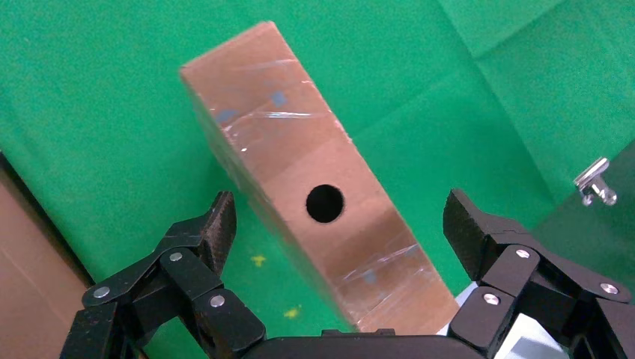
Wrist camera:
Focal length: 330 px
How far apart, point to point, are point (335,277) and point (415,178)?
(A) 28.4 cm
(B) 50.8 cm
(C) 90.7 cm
A

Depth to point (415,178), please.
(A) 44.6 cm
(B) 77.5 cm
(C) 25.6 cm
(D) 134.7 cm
A

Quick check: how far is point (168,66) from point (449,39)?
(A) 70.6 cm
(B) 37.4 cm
B

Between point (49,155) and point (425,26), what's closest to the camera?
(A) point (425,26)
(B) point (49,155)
B

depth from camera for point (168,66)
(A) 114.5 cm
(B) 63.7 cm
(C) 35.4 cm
C

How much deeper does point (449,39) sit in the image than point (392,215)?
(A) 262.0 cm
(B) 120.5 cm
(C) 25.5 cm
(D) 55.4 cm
C

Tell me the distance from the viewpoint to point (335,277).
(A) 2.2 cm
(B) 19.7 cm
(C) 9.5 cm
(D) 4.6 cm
B

